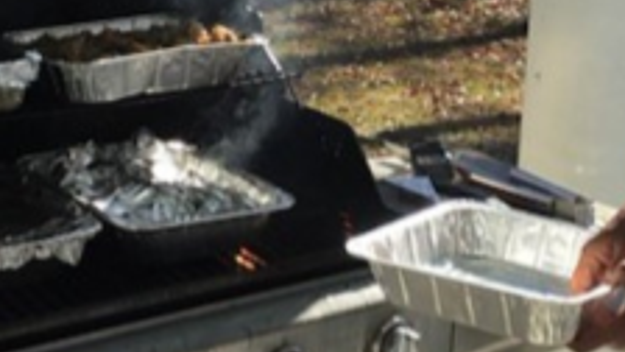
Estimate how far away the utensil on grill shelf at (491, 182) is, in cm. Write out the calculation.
Edges: (408, 157), (595, 211)
Physical span ≈ 34.8 cm
Apparent span = √((595 - 408)² + (211 - 157)²) = 195 px
Focal length ≈ 1240 px
Depth = focal length · physical span / apparent span = 1240 · 34.8 / 195 = 221.3 cm
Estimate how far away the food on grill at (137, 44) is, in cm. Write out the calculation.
Edges: (38, 52), (233, 27)
Physical span ≈ 36.1 cm
Apparent span = √((233 - 38)² + (52 - 27)²) = 197 px
Depth = focal length · physical span / apparent span = 1240 · 36.1 / 197 = 227.2 cm
